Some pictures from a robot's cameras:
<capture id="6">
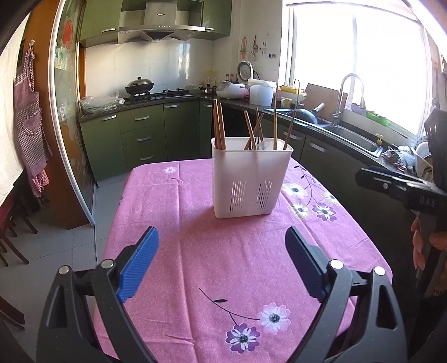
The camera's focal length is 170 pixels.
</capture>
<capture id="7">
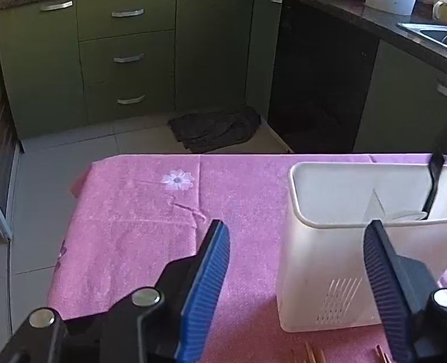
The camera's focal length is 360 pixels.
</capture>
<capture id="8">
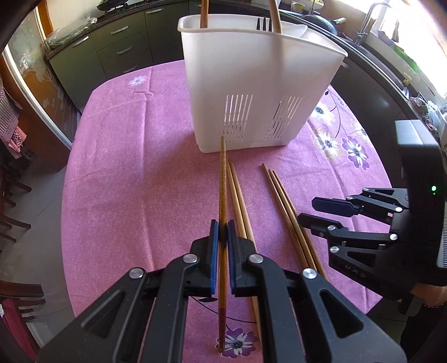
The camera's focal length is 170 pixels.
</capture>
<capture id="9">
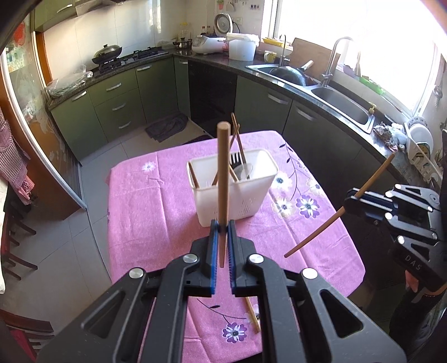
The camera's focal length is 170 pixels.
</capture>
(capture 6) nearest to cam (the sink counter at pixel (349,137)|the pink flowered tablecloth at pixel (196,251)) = pink flowered tablecloth
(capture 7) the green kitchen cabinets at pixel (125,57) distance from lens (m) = 1.608
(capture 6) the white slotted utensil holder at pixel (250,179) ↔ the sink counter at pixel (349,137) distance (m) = 1.099
